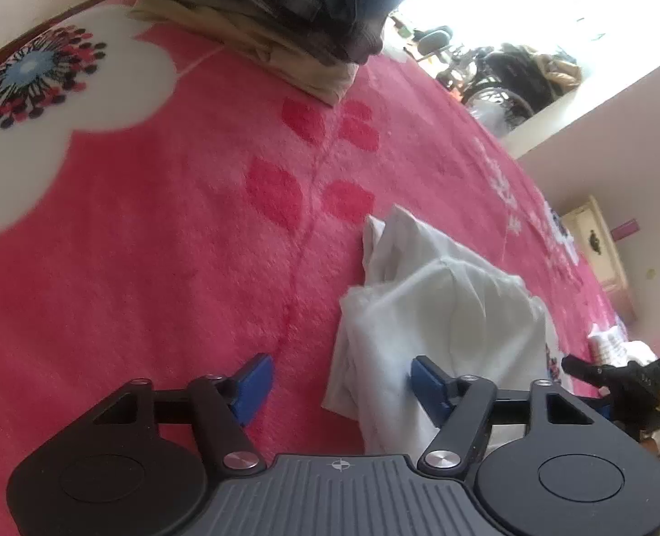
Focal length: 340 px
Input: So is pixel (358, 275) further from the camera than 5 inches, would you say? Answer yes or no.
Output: Yes
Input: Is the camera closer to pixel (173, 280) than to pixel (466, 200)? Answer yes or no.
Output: Yes
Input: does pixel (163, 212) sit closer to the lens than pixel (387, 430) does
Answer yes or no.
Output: No
